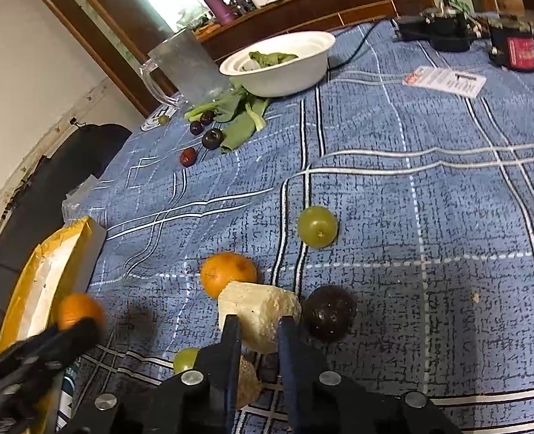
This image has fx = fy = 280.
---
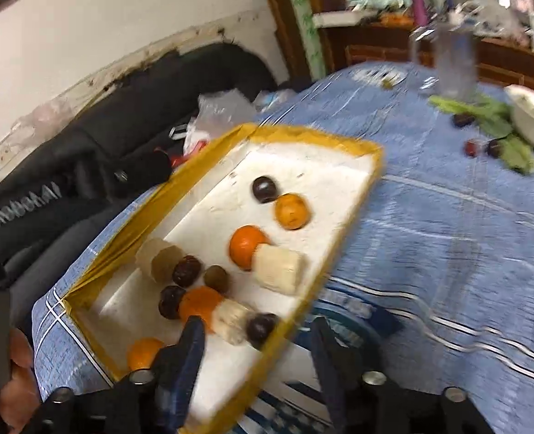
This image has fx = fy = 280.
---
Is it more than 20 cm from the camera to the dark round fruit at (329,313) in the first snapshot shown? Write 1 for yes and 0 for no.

0

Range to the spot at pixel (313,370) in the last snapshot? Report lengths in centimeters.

15.8

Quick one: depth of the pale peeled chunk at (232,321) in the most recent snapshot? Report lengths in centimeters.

17.0

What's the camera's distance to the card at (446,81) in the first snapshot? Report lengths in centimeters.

22.0

